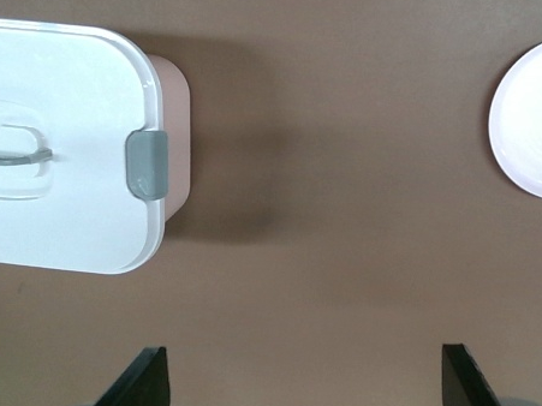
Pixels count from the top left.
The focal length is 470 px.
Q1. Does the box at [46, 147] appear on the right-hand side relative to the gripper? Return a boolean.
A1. false

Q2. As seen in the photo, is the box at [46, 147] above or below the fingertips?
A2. above

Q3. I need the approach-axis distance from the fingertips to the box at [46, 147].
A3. roughly 28.6 centimetres

